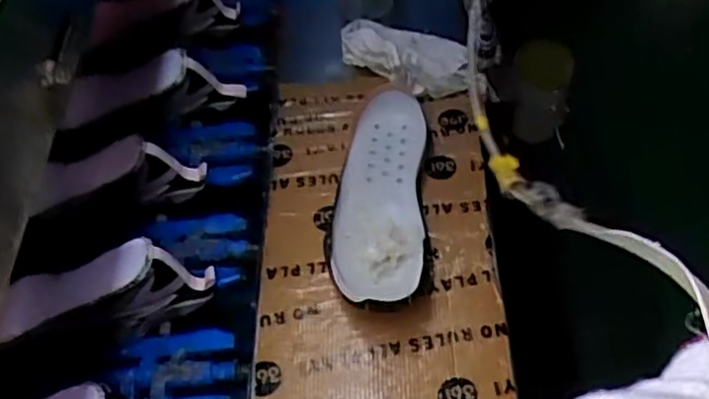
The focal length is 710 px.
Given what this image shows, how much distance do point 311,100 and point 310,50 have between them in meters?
0.079

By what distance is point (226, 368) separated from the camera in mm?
678

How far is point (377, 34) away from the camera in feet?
2.474

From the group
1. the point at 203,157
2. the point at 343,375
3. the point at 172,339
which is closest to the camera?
the point at 343,375

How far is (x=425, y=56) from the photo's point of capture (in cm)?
76.9

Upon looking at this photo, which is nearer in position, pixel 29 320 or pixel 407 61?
pixel 29 320

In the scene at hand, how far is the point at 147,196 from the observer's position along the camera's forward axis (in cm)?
73.3

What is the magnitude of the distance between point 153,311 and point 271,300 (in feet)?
0.373

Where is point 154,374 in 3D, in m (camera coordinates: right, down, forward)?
(-0.187, 0.164, 0.671)

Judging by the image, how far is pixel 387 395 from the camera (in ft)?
2.010

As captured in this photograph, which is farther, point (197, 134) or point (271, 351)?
point (197, 134)

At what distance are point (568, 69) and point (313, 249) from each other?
37.9 centimetres

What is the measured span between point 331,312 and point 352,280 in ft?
0.151

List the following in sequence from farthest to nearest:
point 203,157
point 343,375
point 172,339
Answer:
point 203,157 → point 172,339 → point 343,375

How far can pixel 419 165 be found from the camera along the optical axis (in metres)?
0.717

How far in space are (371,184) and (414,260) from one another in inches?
3.79

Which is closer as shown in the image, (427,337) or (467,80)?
(427,337)

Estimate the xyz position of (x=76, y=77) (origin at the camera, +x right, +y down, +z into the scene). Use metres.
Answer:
(-0.293, -0.129, 0.760)

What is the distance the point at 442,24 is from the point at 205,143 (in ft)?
1.034

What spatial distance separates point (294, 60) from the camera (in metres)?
0.843

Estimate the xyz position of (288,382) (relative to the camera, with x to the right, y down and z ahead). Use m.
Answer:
(-0.058, 0.162, 0.629)

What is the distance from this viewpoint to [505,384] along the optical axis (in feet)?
2.000

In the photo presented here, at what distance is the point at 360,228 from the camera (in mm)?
681
